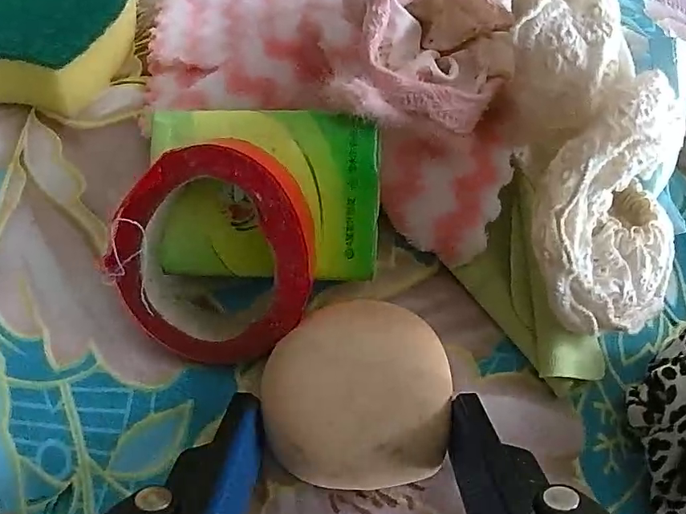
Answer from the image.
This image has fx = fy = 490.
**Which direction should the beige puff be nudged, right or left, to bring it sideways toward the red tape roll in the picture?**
Left

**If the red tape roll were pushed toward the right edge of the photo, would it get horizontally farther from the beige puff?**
No

